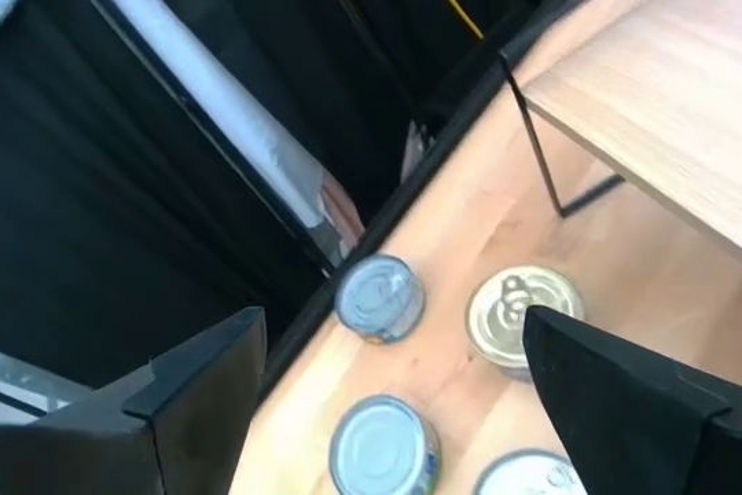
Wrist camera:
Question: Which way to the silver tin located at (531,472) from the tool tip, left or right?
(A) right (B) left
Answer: (A) right

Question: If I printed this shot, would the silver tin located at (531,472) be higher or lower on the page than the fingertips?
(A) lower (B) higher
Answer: (A) lower

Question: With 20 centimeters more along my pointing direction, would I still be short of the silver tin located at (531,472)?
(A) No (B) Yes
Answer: (A) No

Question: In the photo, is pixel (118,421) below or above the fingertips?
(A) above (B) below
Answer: (B) below

